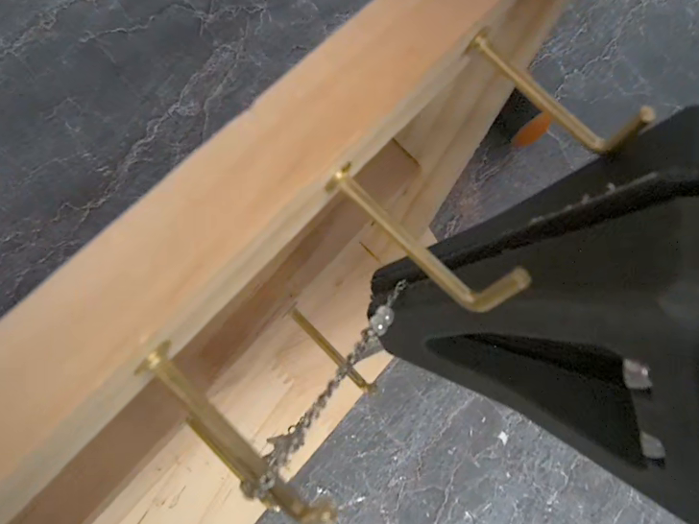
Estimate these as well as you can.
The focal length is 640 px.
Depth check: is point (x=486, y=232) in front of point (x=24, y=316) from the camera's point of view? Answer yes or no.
no

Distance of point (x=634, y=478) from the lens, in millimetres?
128

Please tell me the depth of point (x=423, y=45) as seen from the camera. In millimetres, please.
111

